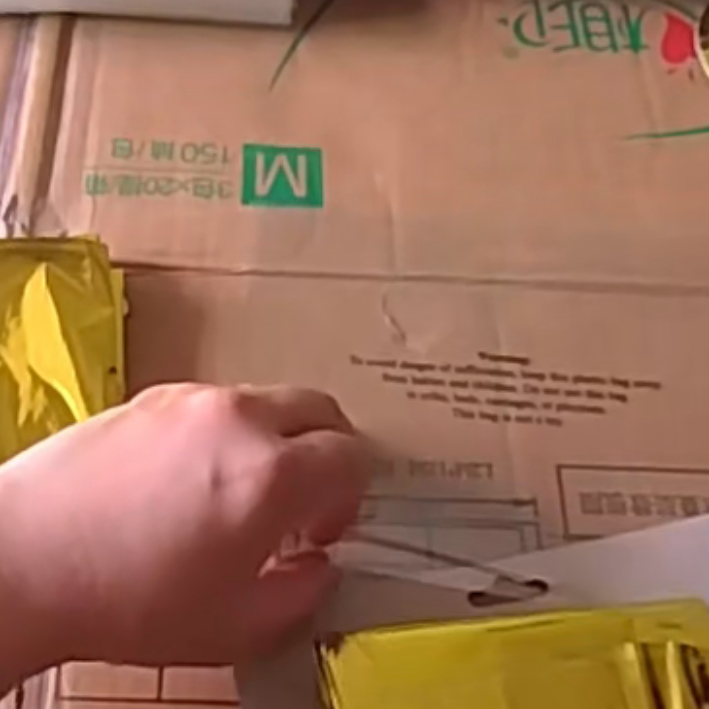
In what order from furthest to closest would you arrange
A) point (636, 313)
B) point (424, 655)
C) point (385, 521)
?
point (636, 313) > point (385, 521) > point (424, 655)

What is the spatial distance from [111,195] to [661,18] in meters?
0.28

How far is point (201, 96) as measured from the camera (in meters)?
0.50

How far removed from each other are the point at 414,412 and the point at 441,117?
0.15m

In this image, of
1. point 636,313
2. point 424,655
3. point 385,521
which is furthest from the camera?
point 636,313

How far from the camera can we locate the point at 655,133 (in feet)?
1.70

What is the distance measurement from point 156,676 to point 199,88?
25.5 centimetres

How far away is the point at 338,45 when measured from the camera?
0.52 metres

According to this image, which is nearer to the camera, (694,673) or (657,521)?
(694,673)

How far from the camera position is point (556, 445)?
43.2 centimetres

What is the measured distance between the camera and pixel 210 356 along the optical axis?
1.411ft

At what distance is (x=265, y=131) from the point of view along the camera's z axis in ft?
1.61

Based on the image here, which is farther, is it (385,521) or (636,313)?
(636,313)

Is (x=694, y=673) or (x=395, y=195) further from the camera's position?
(x=395, y=195)

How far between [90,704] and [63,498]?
0.10 meters

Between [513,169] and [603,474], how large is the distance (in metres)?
0.14

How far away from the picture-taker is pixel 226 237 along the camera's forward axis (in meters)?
0.46

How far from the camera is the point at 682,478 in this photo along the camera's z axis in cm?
43.4

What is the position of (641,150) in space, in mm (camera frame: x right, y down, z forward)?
(125, -90, 512)

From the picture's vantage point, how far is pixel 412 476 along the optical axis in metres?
0.42

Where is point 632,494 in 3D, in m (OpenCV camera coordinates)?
(0.098, 0.049, 0.428)

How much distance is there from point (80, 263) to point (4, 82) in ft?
0.43

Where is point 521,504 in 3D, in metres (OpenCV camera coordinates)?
(0.058, 0.052, 0.420)
